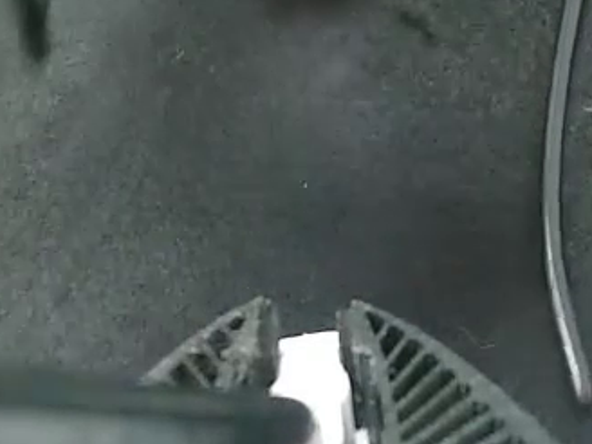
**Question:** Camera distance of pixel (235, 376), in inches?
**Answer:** Around 4.5 inches.

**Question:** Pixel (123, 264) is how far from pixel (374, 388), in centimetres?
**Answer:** Roughly 12.4 centimetres in a straight line.

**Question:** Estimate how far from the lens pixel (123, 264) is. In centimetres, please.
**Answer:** Close to 22.3 centimetres.

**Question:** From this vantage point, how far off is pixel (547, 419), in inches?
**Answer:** The camera is 7.7 inches from pixel (547, 419).

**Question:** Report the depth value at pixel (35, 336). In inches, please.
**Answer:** Around 8.8 inches.

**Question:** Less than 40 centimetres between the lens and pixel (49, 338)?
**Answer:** yes

